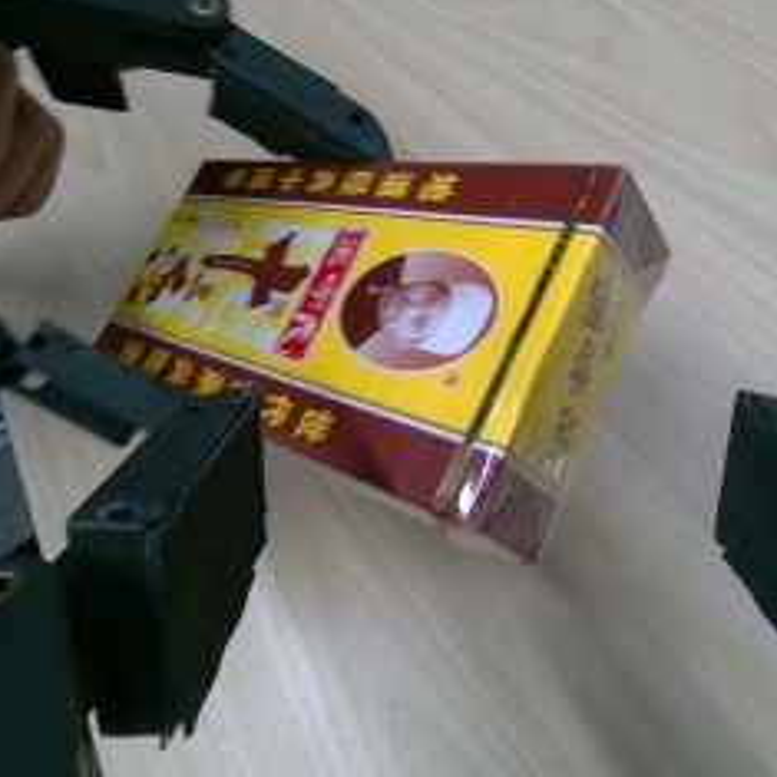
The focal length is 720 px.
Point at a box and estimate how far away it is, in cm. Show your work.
Position in the image: (421, 292)
Edge pixels: (314, 458), (455, 162)
Span in the image = √((455 - 314)² + (458 - 162)²) = 328 px
Real span ≈ 5.7 cm
Depth = focal length · real span / span in the image = 720 · 5.7 / 328 = 12.5 cm
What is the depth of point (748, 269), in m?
0.19
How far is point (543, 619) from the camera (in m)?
0.16
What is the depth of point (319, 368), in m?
0.12
